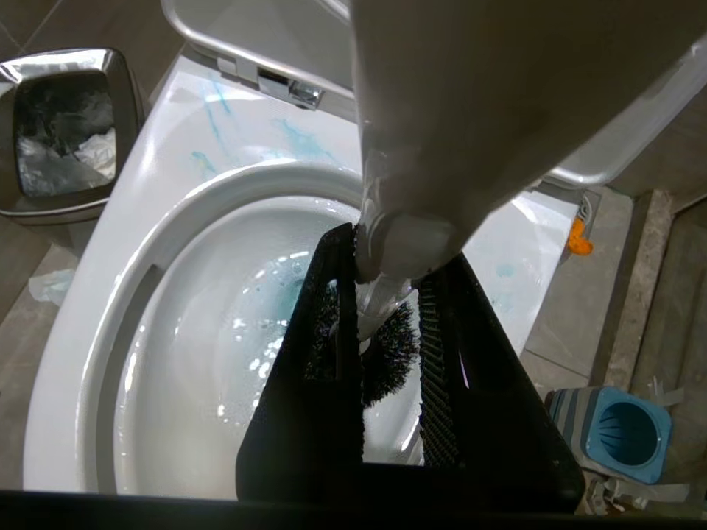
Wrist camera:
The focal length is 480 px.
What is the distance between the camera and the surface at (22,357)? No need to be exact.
78 centimeters
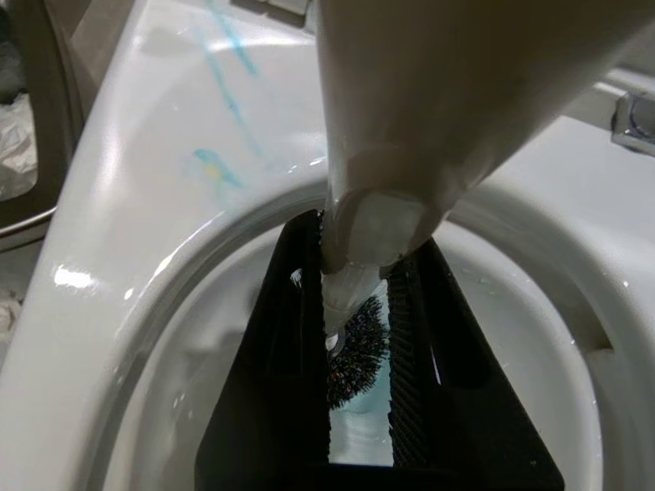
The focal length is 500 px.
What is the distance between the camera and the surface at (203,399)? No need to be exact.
33 centimeters
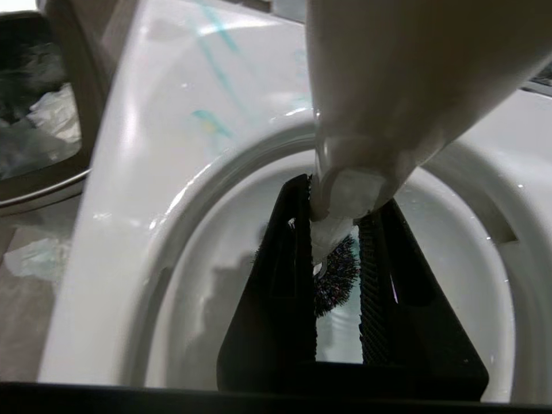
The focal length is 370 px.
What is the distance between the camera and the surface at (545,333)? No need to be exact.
26 centimeters
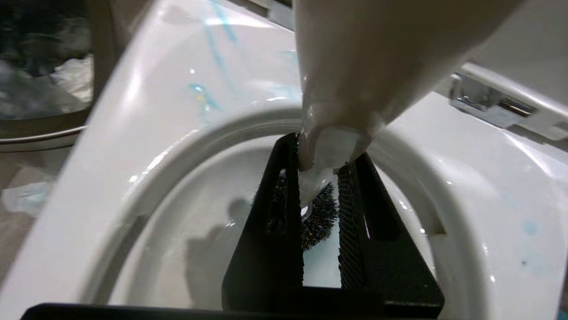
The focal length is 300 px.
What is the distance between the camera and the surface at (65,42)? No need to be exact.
45 centimeters
